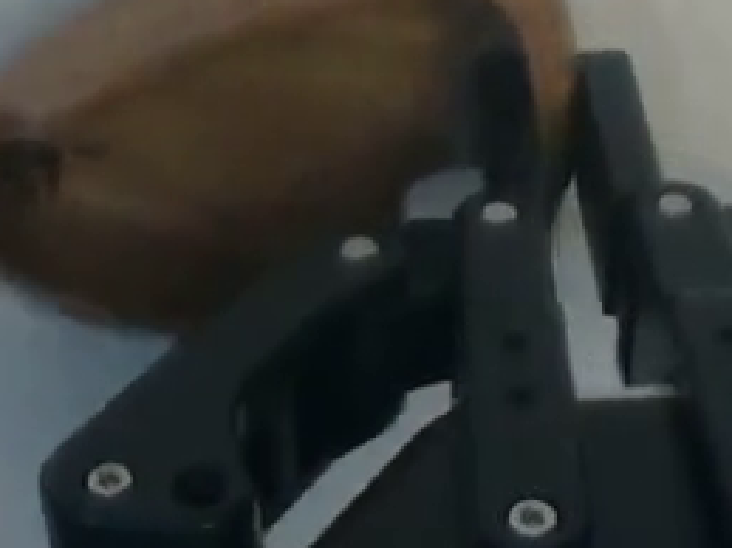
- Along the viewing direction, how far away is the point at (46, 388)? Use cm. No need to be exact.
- 31 centimeters
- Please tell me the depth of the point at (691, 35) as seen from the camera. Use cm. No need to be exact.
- 29 centimeters
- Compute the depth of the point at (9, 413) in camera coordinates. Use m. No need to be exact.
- 0.31 meters
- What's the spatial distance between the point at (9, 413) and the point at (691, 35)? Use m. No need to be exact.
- 0.14 meters
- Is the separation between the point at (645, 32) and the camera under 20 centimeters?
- Nope
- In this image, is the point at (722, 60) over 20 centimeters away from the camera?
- Yep
